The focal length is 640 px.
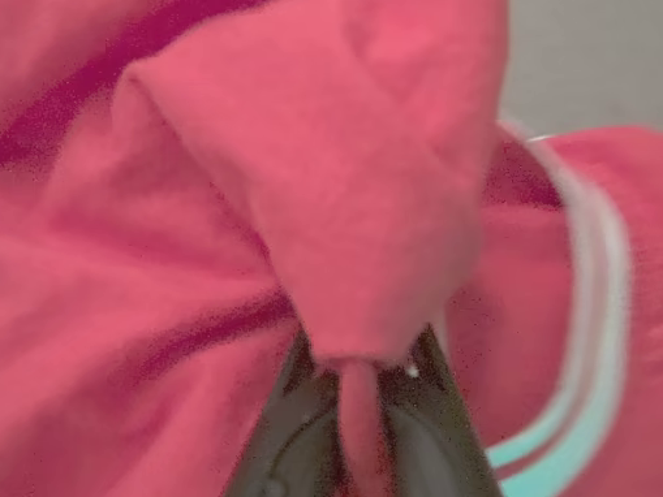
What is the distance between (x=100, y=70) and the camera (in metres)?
0.123

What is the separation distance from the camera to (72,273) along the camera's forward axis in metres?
0.116

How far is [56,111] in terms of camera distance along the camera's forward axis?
0.127m

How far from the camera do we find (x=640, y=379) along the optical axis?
0.470ft

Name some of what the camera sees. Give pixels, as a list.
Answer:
- garment (252, 243)

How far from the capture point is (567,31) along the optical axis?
0.253m

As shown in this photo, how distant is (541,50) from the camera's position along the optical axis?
0.245 meters

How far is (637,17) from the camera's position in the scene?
26.0cm
